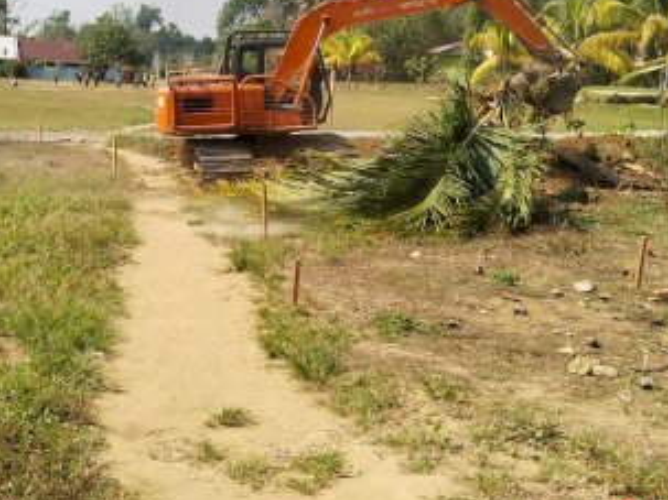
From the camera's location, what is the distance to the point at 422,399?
312 inches

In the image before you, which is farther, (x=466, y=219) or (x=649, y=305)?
(x=466, y=219)

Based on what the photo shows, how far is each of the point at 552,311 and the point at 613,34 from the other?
2665cm

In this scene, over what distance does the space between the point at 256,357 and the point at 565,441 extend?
2884 millimetres

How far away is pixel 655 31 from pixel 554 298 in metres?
26.1

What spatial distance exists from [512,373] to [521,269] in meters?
3.86

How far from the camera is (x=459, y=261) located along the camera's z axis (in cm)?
1271

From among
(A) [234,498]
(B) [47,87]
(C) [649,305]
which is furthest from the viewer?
(B) [47,87]

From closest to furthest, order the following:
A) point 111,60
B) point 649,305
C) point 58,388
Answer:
point 58,388, point 649,305, point 111,60

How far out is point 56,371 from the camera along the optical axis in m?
7.92

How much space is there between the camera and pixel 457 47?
60302 mm

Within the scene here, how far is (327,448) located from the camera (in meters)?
7.16

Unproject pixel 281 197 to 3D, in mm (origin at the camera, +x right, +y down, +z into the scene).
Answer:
(-764, -761, 15606)

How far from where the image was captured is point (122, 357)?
874cm

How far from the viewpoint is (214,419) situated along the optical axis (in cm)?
767

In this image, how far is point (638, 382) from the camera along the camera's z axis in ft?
27.5

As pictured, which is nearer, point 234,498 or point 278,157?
point 234,498

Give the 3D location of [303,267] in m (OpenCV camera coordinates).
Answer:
(-0.34, 0.19, 11.99)

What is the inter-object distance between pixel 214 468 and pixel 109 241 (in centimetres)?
650

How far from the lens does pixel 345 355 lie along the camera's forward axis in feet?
29.1

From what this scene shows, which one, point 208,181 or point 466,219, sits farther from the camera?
point 208,181

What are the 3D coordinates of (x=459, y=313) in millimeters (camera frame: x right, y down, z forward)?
(1173, 598, 10422)

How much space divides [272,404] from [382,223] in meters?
6.37
